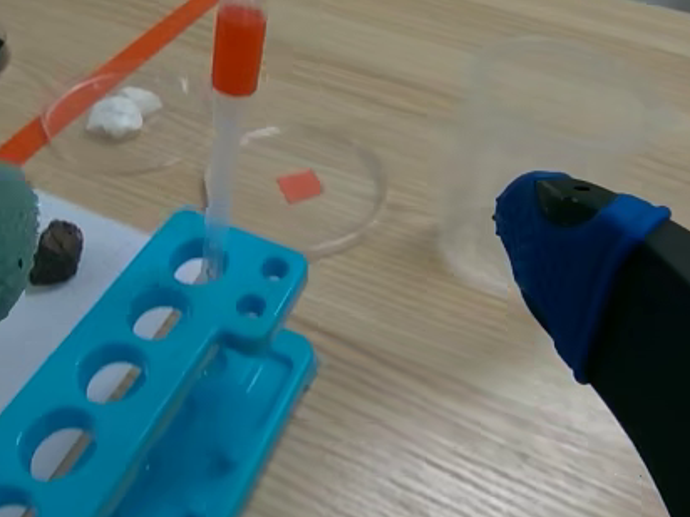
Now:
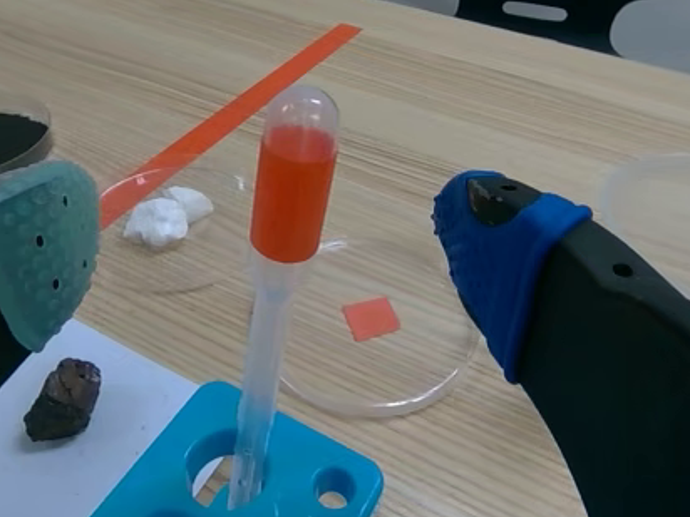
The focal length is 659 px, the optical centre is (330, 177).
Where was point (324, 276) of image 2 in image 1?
[259, 156]
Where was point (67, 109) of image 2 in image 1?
[19, 24]
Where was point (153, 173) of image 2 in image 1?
[105, 78]
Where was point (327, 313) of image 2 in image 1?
[264, 184]
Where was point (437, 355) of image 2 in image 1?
[354, 211]
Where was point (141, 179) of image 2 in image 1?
[95, 84]
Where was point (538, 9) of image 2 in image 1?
out of view
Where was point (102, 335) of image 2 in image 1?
[79, 207]
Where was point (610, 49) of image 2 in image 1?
out of view
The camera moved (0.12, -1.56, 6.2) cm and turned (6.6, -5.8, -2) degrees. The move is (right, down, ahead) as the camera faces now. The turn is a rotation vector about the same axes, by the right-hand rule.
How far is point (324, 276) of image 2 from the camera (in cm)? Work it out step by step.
In image 1: (259, 156)
Lens distortion: small
Without the rotation = (259, 156) rotated by (-6.6, 5.8, 2) degrees = (325, 231)
Parallax in y = 231 - 276 = -45 px
Pixels from centre = 231 - 177 = 54 px
Depth = (focal length * move down - pixels from centre * move ahead) / parallax = (659 * (-1.56) - 54 * 6.2) / (-45) = (-1028.04 - 334.8) / (-45) = -1362.84 / (-45) = 30.3 cm
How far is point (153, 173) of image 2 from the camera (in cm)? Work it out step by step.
In image 1: (105, 78)
Lens distortion: small
Without the rotation = (105, 78) rotated by (-6.6, 5.8, 2) degrees = (181, 150)
Parallax in x = 181 - 153 = 28 px
Pixels from centre = 181 - 330 = -149 px
Depth = (focal length * move right - pixels from centre * move ahead) / parallax = (659 * 0.12 - (-149) * 6.2) / 28 = (79.08 - (-923.8)) / 28 = 1002.88 / 28 = 35.8 cm
